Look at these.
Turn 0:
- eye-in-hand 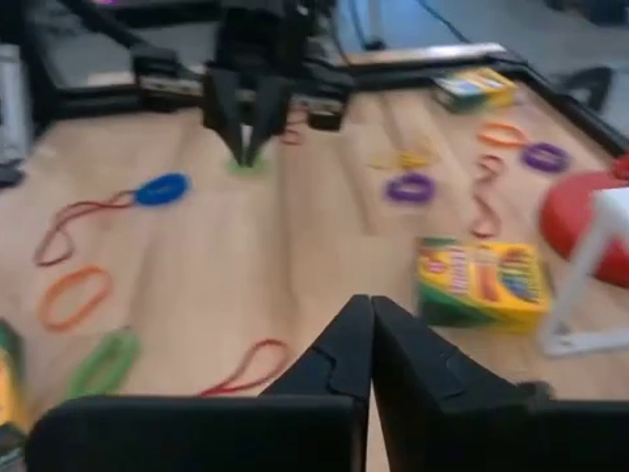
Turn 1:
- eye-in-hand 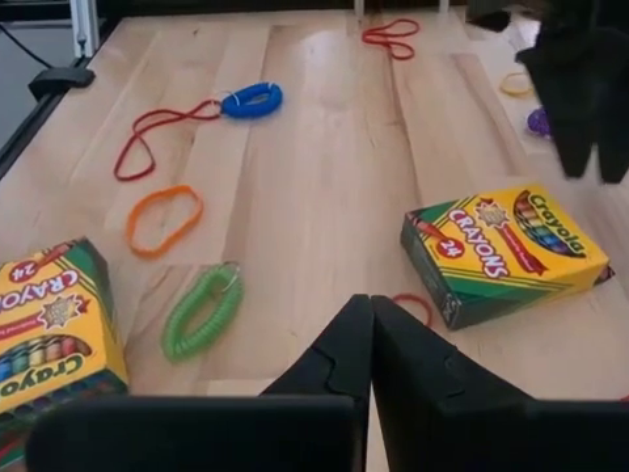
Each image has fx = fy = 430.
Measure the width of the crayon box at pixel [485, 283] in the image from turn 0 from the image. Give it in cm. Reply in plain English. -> Probably around 9.7 cm.
